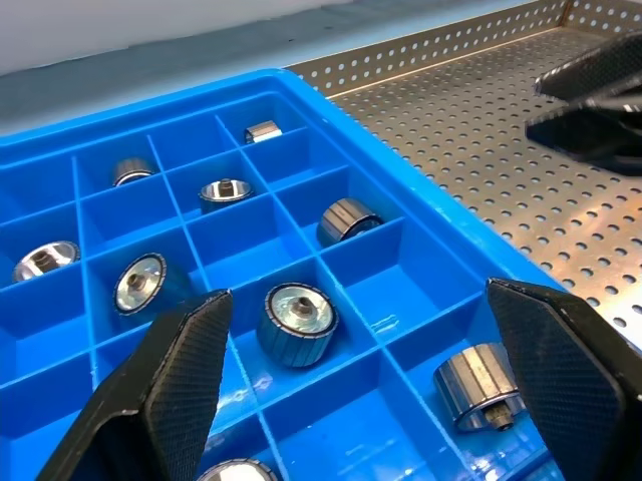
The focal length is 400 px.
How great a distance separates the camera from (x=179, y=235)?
0.724 ft

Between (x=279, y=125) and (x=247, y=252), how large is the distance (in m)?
0.12

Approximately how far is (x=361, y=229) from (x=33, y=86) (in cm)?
42.0

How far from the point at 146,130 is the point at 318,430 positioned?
8.48 inches

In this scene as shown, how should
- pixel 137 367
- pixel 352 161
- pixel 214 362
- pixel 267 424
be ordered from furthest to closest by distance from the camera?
1. pixel 352 161
2. pixel 267 424
3. pixel 214 362
4. pixel 137 367

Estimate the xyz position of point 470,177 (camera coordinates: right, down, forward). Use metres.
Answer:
(0.135, -0.059, 0.350)

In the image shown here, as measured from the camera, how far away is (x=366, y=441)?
0.581 feet

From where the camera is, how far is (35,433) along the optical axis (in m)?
0.17

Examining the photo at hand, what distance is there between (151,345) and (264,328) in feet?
0.42

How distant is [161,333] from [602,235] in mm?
327

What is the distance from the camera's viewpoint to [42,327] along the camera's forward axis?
21.1 cm

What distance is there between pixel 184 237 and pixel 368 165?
0.11m

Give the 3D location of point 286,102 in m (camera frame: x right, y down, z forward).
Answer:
(-0.025, -0.106, 0.295)

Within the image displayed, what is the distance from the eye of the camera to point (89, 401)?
0.06 m

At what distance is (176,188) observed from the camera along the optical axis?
0.25 m

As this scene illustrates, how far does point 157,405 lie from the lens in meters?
0.06

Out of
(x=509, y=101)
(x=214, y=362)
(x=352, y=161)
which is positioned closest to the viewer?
(x=214, y=362)

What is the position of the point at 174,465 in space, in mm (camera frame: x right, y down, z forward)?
(-25, 38, 67)

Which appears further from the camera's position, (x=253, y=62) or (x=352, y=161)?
(x=253, y=62)

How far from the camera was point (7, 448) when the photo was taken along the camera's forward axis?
0.554ft

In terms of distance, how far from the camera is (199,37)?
497 millimetres

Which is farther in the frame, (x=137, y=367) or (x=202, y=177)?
(x=202, y=177)

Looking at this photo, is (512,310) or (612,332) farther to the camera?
(512,310)
